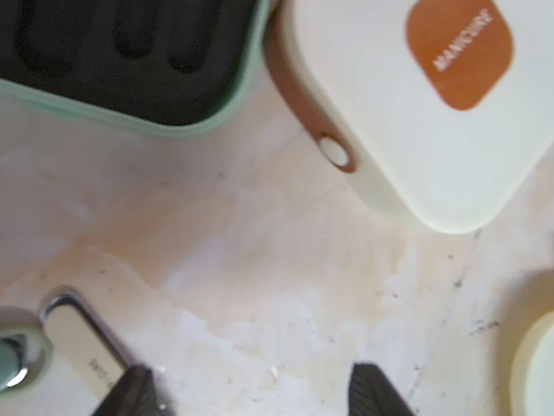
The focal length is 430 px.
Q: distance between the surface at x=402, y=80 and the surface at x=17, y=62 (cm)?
Just about 11.5 cm.
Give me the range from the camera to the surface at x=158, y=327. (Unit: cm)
14.3 cm or so.
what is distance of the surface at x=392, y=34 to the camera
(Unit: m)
About 0.134 m.
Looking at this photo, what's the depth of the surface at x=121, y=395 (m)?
I'd say 0.087 m.
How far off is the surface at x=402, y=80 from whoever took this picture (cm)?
I'd say 13.7 cm.
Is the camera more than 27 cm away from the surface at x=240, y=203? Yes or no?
No
